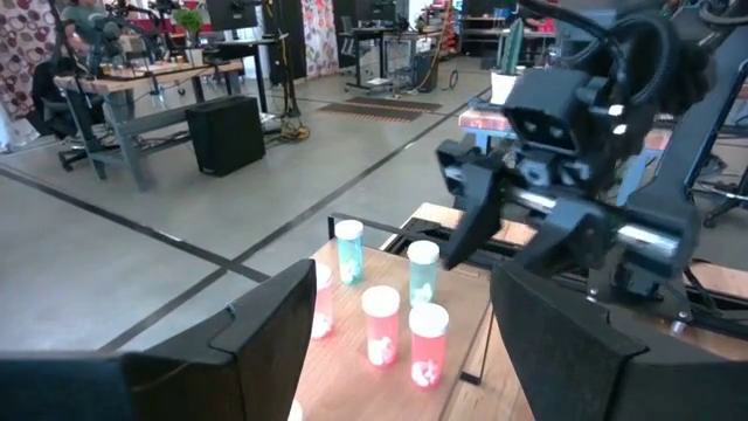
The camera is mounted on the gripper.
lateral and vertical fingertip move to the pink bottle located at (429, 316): 1.0 inches to the right / 3.9 inches down.
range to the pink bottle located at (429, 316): 10.1 inches.
